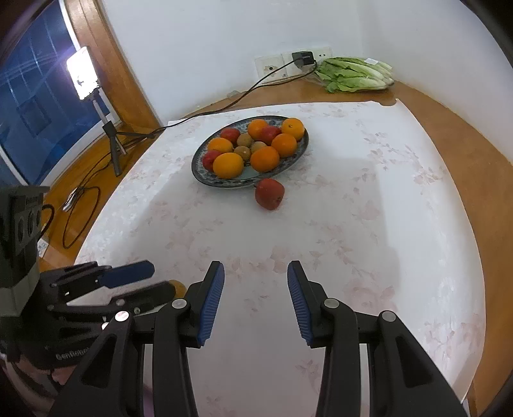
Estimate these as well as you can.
A grasp on the red fruit seen at (269, 191) requires a jaw opening of about 3.1 centimeters.
As for the red fruit seen at (269, 191) and the orange seen at (285, 144), the farther away is the orange.
